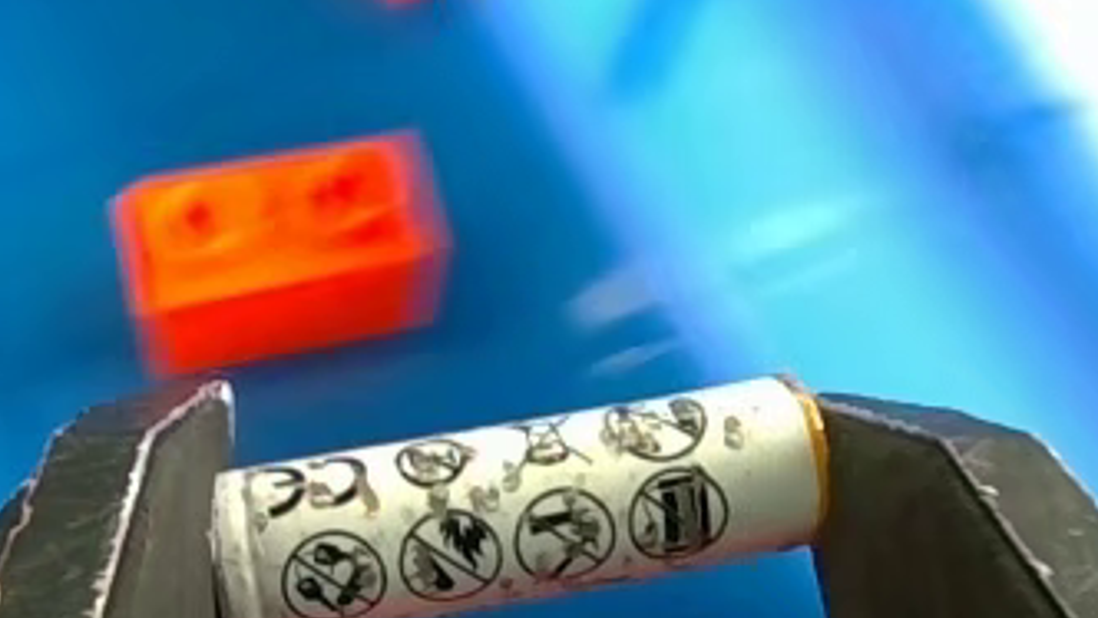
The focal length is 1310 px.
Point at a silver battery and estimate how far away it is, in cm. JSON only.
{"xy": [481, 520], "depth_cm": 10.1}
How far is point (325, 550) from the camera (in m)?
0.10
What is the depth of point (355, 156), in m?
0.15
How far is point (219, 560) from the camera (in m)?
0.10
